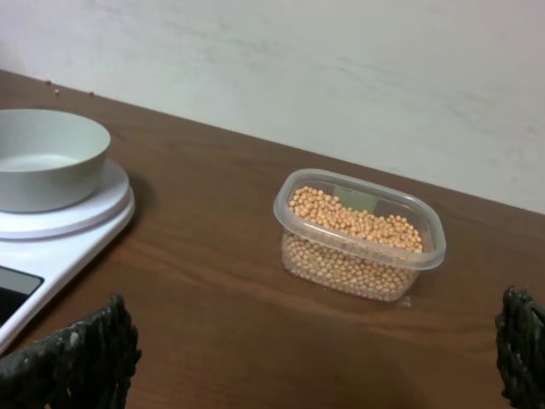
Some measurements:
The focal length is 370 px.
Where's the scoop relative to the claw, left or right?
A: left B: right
A
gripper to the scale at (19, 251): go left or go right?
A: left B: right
A
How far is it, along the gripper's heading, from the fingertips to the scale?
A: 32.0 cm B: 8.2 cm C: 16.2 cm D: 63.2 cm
C
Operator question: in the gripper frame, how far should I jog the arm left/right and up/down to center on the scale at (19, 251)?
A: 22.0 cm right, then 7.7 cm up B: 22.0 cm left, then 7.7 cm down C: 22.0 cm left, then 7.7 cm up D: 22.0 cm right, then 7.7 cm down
B
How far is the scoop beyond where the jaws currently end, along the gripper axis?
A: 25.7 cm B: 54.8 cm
A
